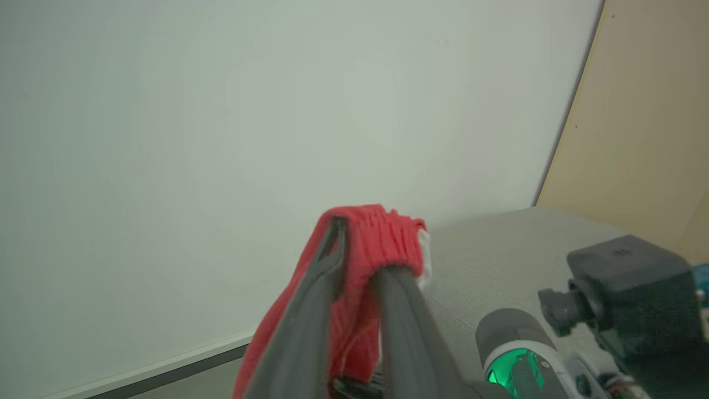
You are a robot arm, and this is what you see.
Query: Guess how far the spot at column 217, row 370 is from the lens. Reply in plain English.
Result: It's roughly 63.0 centimeters from the lens.
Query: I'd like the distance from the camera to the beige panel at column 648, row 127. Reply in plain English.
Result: It's about 80.2 centimeters away.
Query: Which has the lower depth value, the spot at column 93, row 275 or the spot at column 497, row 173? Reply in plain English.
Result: The spot at column 93, row 275, by the look of it.
